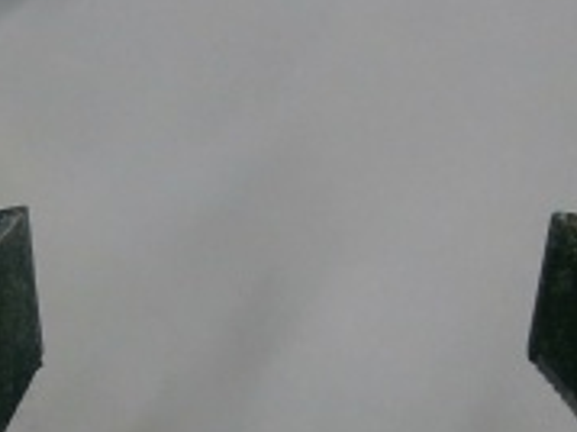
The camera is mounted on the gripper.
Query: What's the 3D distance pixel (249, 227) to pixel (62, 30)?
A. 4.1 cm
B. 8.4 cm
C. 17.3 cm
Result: B
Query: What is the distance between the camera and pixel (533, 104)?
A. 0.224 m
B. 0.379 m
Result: A
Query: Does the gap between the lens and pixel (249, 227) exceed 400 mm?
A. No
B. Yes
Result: A
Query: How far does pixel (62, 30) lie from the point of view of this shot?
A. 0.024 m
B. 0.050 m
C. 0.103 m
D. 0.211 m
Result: D
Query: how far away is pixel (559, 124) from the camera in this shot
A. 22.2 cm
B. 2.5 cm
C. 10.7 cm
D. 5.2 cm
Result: A
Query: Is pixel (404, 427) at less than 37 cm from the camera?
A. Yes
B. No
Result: A
